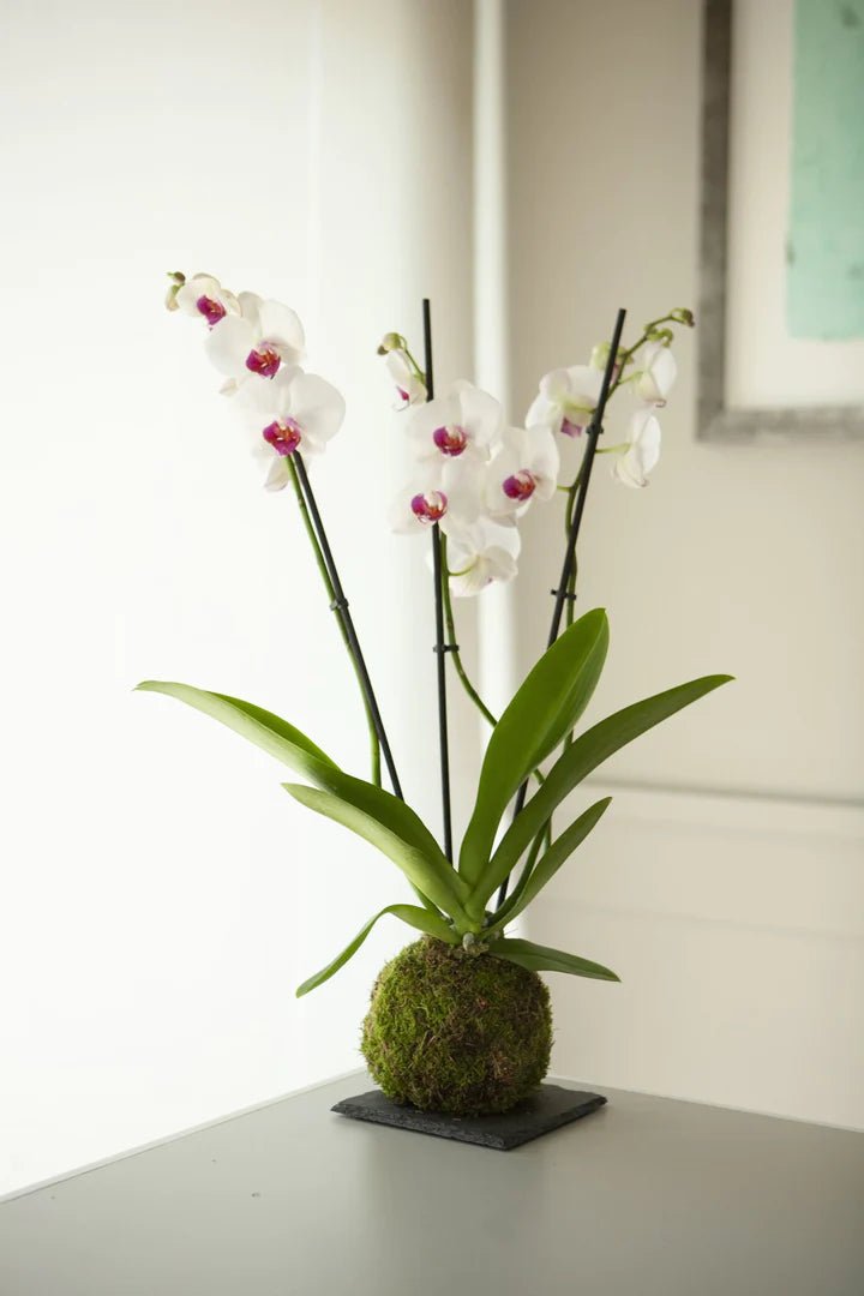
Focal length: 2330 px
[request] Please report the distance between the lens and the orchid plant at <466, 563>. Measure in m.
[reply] About 1.64 m
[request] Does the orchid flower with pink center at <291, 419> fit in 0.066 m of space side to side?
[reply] No
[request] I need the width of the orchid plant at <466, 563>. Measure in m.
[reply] About 0.40 m
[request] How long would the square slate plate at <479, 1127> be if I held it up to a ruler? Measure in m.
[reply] About 0.19 m
